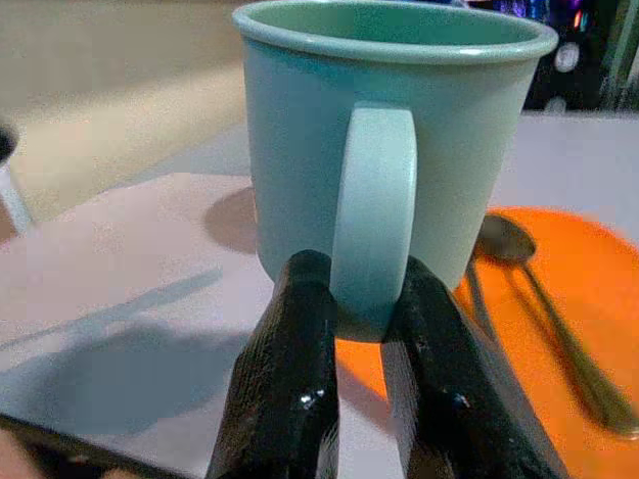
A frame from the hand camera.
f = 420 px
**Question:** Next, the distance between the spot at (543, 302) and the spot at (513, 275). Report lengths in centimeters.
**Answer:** 3.2 centimetres

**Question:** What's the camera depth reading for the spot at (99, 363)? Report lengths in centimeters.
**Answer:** 23.6 centimetres

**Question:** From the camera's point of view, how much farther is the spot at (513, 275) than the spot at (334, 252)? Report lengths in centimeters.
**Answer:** 19.5 centimetres

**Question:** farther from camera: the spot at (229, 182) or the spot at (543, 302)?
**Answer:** The spot at (229, 182)

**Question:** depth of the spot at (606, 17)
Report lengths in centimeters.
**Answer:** 95.1 centimetres

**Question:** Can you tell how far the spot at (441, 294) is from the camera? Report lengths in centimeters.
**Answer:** 7.5 centimetres

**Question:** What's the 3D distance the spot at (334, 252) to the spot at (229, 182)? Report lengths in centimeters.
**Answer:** 41.0 centimetres

